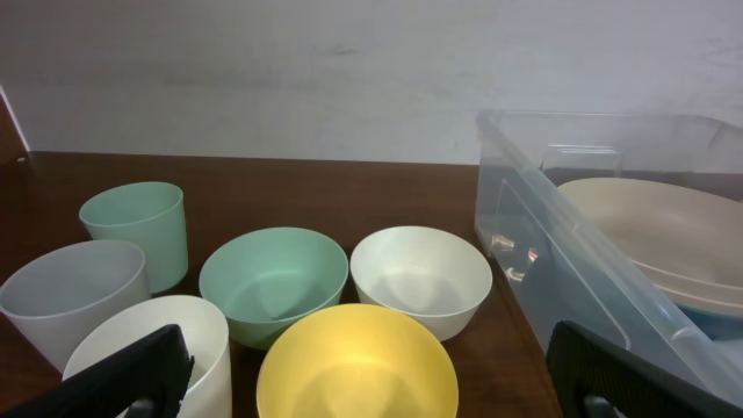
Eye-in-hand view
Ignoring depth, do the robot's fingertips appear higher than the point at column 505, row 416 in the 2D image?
Yes.

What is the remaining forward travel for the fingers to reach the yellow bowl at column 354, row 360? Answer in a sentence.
The approach depth from the fingertips to the yellow bowl at column 354, row 360 is about 13 centimetres.

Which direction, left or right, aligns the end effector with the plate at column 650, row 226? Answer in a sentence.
Measured against the claw, the plate at column 650, row 226 lies right.

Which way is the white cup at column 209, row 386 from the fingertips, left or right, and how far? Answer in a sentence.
Compared with the fingertips, the white cup at column 209, row 386 sits off to the side by 8 centimetres to the left.

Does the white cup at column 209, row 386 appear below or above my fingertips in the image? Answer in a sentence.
In the image, the white cup at column 209, row 386 is below the fingertips.

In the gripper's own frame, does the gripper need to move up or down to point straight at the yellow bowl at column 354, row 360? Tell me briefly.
The gripper should go down.

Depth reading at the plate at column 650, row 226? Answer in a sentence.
The estimated depth of the plate at column 650, row 226 from the camera is 41 centimetres.

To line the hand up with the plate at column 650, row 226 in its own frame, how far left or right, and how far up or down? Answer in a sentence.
It's 30 centimetres to the right and 12 centimetres down in the gripper's frame.

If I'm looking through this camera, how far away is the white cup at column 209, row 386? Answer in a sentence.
The depth at the white cup at column 209, row 386 is 18 centimetres.

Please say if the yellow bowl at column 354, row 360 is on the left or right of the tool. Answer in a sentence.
With respect to the fingers, the yellow bowl at column 354, row 360 is located on the left.

